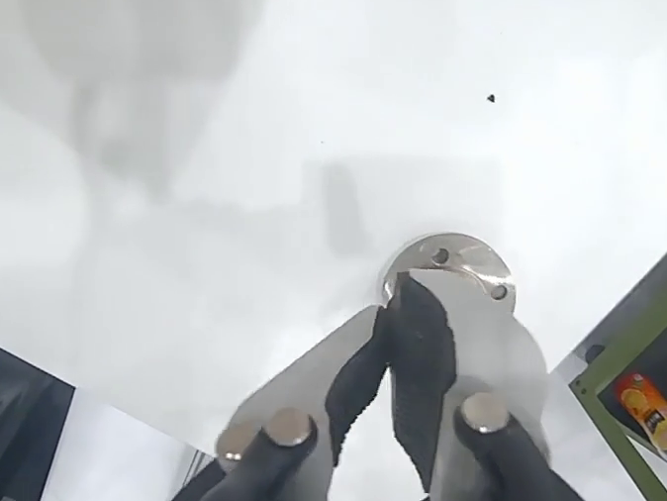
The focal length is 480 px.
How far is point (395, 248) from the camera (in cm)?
19.8
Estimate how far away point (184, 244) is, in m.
0.198
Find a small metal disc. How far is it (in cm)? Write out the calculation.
Position in the image: (471, 258)
Opposite edges: (387, 265), (510, 272)
Size in the image = √((510 − 387)² + (272 − 265)²) = 123 px
Physical size ≈ 5.1 cm
Distance = focal length × physical size ÷ size in the image = 480 × 5.1 ÷ 123 = 19.9 cm
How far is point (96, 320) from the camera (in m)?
0.211
